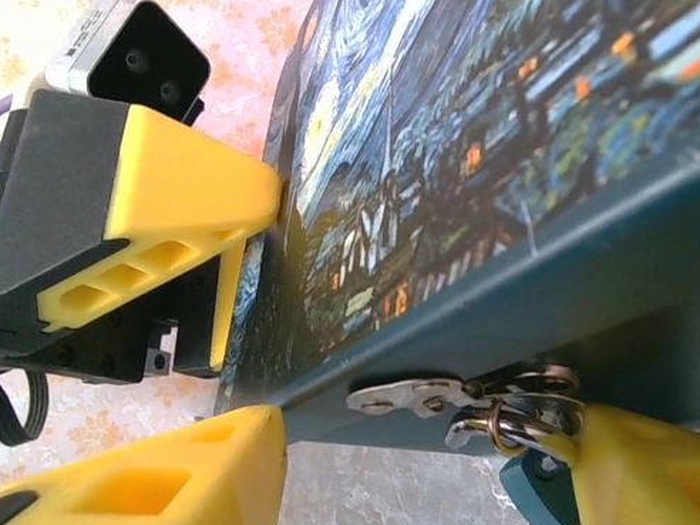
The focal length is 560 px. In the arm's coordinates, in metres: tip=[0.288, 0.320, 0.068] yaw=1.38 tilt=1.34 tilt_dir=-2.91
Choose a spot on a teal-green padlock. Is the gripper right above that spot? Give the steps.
Teal-green padlock: pixel (537, 500)
Spot straight below the gripper: (427, 430)
Error right in the image ≈ -0.008 m, after correcting for the viewing angle (in raw pixels, the point is right of the landing spot)
Error up in the image ≈ -0.008 m
Image right, in the arm's axes = (cos(yaw), sin(yaw)) = (cos(1.38), sin(1.38)) = (0.190, 0.982)
Image up, in the arm's axes = (-sin(yaw), cos(yaw)) = (-0.982, 0.190)
Move = error right * image right + error up * image up = -0.008 * (0.190, 0.982) + (-0.008) * (-0.982, 0.190) = (0.006, -0.009) m
New position = tip + move = (0.288, 0.320) + (0.006, -0.009) = (0.294, 0.311) m
Length of the move = sqrt(0.006^2 + (-0.009)^2) = 0.011 m
Lined up (within 0.02 m)? 0.011 < 0.02, so yes
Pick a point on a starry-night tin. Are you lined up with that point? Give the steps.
Starry-night tin: pixel (564, 41)
Spot straight below the gripper: (427, 430)
Error right in the image ≈ 0.064 m
Error up in the image ≈ 0.013 m
Image right, in the arm's axes = (cos(yaw), sin(yaw)) = (cos(1.38), sin(1.38)) = (0.190, 0.982)
Image up, in the arm's axes = (-sin(yaw), cos(yaw)) = (-0.982, 0.190)
Move = error right * image right + error up * image up = 0.064 * (0.190, 0.982) + 0.013 * (-0.982, 0.190) = (-0.001, 0.065) m
New position = tip + move = (0.288, 0.320) + (-0.001, 0.065) = (0.287, 0.385) m
Length of the move = sqrt((-0.001)^2 + 0.065^2) = 0.065 m
Lined up (within 0.02 m)? 0.065 >= 0.02, so no
